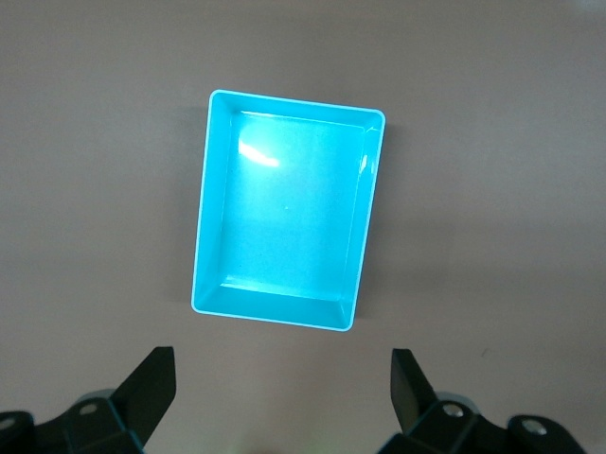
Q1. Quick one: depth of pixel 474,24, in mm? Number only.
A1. 569

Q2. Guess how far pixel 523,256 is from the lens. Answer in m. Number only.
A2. 0.628

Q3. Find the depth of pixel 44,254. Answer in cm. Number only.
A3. 63.0

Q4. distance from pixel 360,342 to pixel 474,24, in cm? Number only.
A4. 55.6

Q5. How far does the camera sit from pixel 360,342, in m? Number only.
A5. 0.654

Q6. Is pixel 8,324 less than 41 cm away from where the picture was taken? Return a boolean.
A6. False

